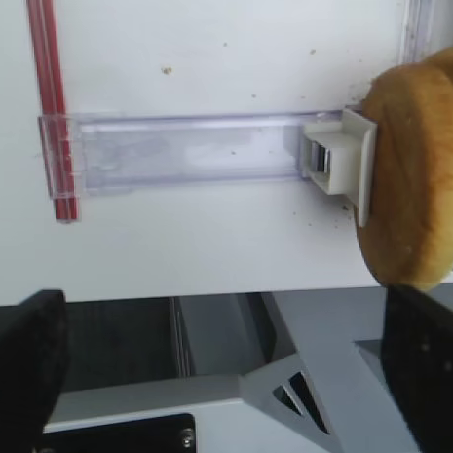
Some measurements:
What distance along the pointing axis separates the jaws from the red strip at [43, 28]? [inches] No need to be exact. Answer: about 5 in
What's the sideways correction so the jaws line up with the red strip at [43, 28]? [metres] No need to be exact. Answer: left: 0.08 m
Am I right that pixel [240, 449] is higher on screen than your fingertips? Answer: no
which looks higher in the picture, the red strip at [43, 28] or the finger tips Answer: the red strip at [43, 28]
